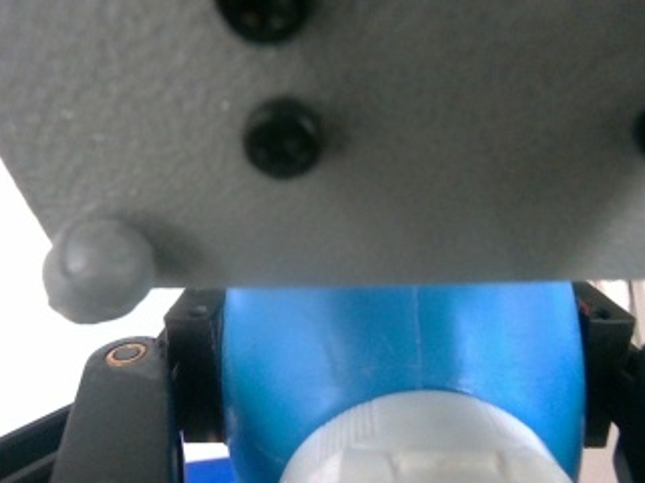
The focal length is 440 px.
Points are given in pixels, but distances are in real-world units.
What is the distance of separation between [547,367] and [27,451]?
0.080 m

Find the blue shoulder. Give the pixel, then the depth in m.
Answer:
(402, 349), 0.062 m

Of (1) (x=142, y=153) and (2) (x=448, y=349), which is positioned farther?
(2) (x=448, y=349)

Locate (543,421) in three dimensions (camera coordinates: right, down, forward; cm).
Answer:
(3.3, 2.7, 6.3)

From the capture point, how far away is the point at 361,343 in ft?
0.207

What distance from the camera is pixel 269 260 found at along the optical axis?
4.6cm

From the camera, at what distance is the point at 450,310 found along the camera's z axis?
0.063m

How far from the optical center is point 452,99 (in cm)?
4.4

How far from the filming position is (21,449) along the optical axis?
0.220ft

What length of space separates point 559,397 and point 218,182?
58 millimetres

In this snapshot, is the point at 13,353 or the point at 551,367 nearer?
the point at 551,367

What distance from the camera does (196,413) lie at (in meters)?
0.078

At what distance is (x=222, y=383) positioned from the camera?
7.5cm

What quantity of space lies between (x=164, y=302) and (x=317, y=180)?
283 mm

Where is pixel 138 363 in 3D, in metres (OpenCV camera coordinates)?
(-0.029, 0.019, 0.070)

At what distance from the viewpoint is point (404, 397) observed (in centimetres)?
6.0

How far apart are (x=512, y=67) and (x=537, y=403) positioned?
48 millimetres

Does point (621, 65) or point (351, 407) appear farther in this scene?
point (351, 407)

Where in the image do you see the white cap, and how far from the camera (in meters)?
(422, 453), 0.051 meters
